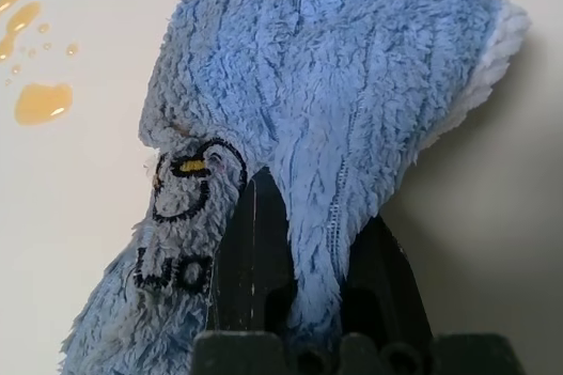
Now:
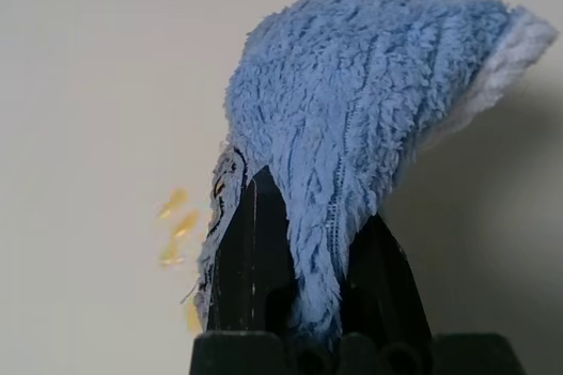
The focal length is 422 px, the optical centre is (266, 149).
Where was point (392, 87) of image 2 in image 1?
moved
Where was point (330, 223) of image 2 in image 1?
moved
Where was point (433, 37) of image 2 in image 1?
moved
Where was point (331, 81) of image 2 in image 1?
moved
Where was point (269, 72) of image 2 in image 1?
moved
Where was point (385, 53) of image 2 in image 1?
moved
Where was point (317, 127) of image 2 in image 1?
moved
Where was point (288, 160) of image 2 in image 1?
moved
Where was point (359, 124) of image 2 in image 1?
moved
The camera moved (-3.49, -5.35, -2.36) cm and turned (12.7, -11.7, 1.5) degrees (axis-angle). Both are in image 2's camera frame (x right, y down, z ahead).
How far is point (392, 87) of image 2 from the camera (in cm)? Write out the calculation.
Same point in image 1: it moved, so can't triangulate
Depth by eye ≈ 8.9 cm
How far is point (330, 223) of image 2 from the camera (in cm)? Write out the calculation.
Same point in image 1: it moved, so can't triangulate
Depth by eye ≈ 8.2 cm
